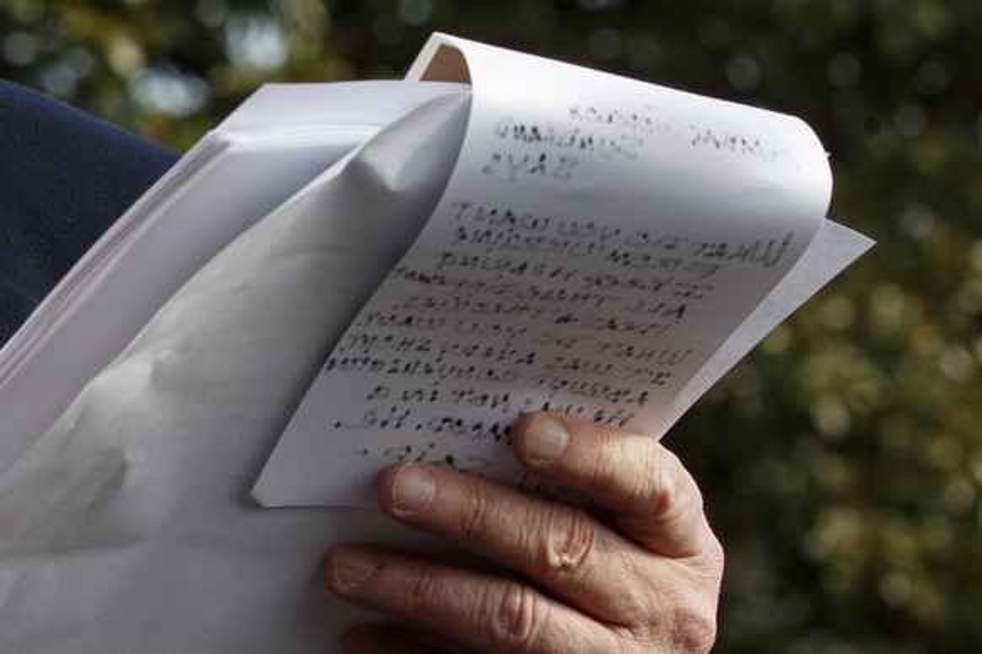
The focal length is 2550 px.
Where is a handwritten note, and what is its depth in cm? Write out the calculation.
Location: (555, 270)
Edges: (257, 487), (773, 113)
Span in pixels = sqrt((773 - 257)**2 + (487 - 113)**2) = 637 px
Physical span ~ 17.5 cm
Distance from the camera = focal length * physical span / span in pixels = 2550 * 17.5 / 637 = 70.1 cm
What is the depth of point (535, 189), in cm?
66.9
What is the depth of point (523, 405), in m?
0.734
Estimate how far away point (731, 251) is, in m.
0.706
